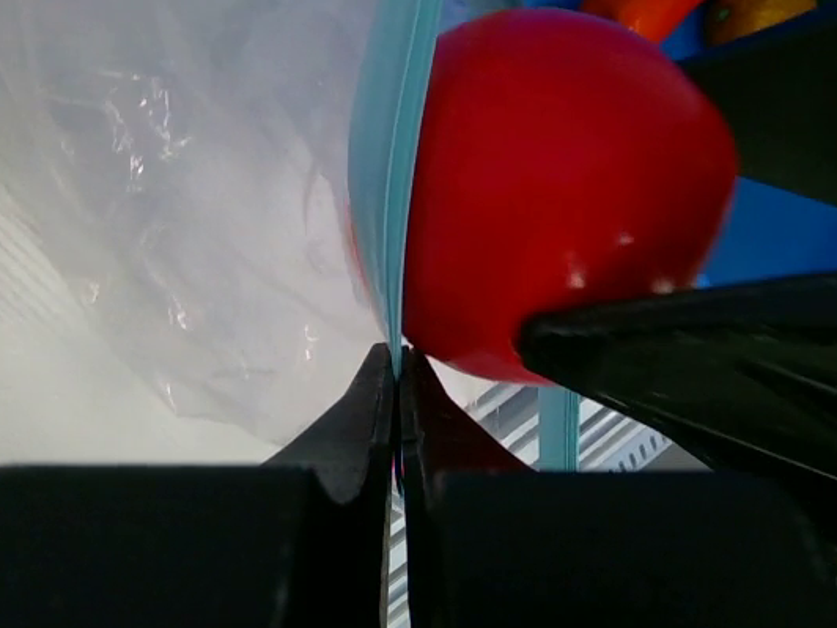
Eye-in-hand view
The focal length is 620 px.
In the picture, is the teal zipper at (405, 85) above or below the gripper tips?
above
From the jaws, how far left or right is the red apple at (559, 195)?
right 29 mm
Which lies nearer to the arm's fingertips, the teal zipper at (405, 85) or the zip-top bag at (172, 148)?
the teal zipper
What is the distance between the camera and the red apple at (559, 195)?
110 mm
